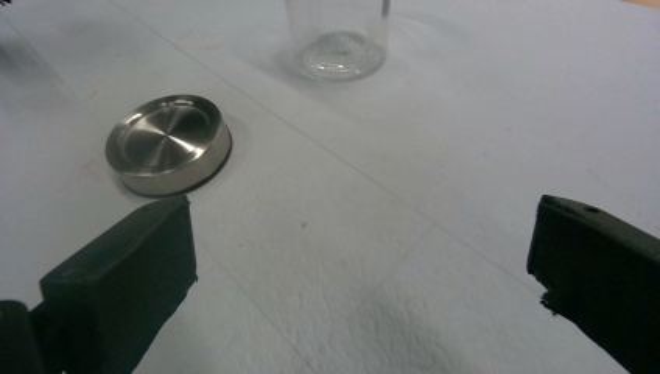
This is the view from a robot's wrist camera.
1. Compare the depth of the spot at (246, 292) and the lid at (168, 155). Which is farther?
lid at (168, 155)
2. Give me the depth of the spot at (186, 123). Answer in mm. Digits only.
212
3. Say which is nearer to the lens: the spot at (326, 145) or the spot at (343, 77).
spot at (326, 145)
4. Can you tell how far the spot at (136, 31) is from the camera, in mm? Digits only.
326
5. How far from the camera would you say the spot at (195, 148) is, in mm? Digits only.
196
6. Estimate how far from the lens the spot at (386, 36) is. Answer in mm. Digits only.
284
